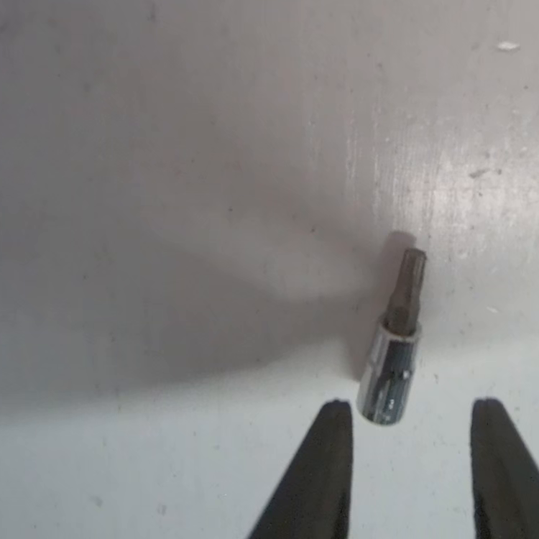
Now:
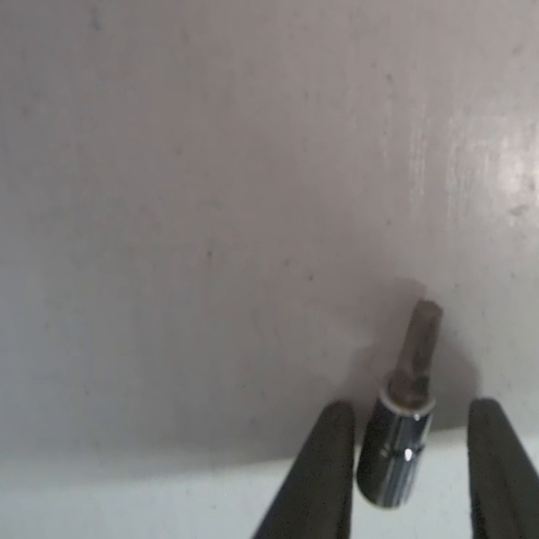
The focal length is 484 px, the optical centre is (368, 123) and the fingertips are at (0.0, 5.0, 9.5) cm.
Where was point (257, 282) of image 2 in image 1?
[268, 234]
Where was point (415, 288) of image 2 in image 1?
[402, 237]
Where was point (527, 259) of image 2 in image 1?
[484, 214]
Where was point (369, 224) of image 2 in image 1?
[362, 184]
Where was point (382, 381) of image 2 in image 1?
[378, 316]
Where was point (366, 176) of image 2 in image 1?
[360, 144]
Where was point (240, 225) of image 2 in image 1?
[257, 185]
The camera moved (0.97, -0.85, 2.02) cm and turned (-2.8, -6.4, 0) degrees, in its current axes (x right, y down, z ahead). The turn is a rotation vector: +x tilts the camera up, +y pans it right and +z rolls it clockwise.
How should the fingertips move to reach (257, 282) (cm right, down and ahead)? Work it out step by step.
In image 1: (268, 234)
Lens distortion: small
With the camera's turn undone = (268, 234) rotated by (2.8, 6.4, 0) degrees = (324, 208)
Parallax in y = 208 - 282 = -74 px
Pixels from centre = 208 - 123 = 85 px
Depth = (focal length × move down - pixels from centre × move ahead) / parallax = (484 × (-0.85) - 85 × 2.02) / (-74) = (-411.4 - 171.7) / (-74) = -583.1 / (-74) = 7.9 cm
Right of the camera ≈ -1.8 cm
Down from the camera ≈ 2.4 cm
From the fingertips = (right, down, depth) - fingertips = (-1.8, 2.4, 7.9) - (0.0, 5.0, 9.5) = (-1.8, -2.6, -1.6) cm
Between the fingers? no
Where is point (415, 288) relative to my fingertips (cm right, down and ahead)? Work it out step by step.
In image 1: (402, 237)
Lens distortion: small
With the camera's turn undone = (402, 237) rotated by (2.8, 6.4, 0) degrees = (456, 214)
Parallax in y = 214 - 288 = -74 px
Pixels from centre = 214 - 123 = 91 px
Depth = (focal length × move down - pixels from centre × move ahead) / parallax = (484 × (-0.85) - 91 × 2.02) / (-74) = (-411.4 - 183.82) / (-74) = -595.22 / (-74) = 8.0 cm
Right of the camera = (x - centre x) × depth / focal length = (415 - 368) × 8.0 / 484 = 0.8 cm
Down from the camera = (y - centre y) × depth / focal length = (288 - 123) × 8.0 / 484 = 2.7 cm
From the fingertips = (right, down, depth) - fingertips = (0.8, 2.7, 8.0) - (0.0, 5.0, 9.5) = (0.8, -2.3, -1.5) cm
Between the fingers? no
